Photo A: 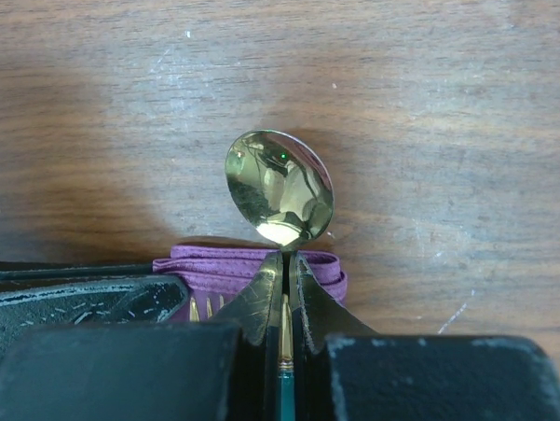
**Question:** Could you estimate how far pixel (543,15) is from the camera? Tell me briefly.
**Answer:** Pixel (543,15) sits about 123mm away.

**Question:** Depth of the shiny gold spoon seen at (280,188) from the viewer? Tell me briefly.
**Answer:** Roughly 122mm.

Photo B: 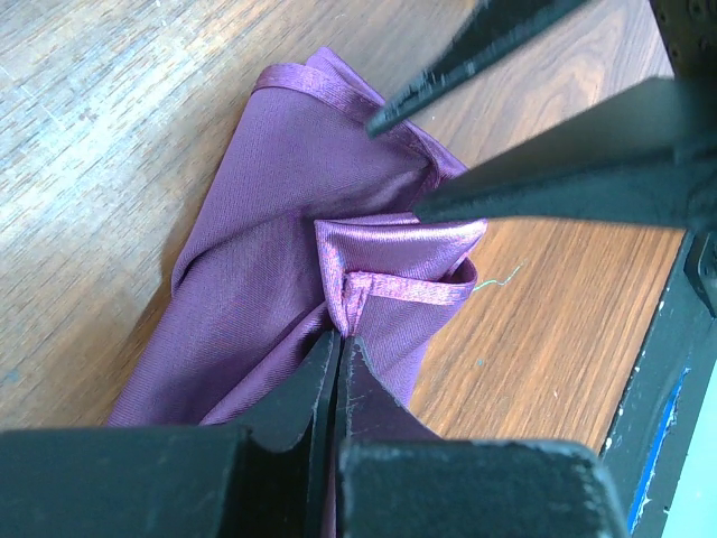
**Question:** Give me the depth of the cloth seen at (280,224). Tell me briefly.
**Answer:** It's 137mm away.

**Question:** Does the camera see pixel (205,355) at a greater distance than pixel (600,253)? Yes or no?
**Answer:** No

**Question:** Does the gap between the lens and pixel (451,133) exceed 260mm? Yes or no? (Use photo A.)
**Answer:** No

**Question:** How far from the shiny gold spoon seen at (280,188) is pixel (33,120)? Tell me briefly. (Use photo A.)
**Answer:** Straight line: 114mm.

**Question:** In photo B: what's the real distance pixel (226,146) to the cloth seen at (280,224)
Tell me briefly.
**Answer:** About 30mm.

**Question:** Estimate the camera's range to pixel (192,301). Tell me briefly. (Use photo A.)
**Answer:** The depth is 156mm.

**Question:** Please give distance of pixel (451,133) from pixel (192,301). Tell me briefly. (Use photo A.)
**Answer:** Roughly 124mm.

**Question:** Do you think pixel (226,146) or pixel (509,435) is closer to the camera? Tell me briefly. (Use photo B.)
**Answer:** The closer one is pixel (226,146).

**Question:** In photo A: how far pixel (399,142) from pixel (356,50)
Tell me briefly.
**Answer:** Around 37mm, point to point.

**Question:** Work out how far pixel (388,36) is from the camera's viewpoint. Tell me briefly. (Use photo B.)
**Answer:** Depth: 172mm.

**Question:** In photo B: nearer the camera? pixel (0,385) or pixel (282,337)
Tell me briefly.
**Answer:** Pixel (0,385) is in front.

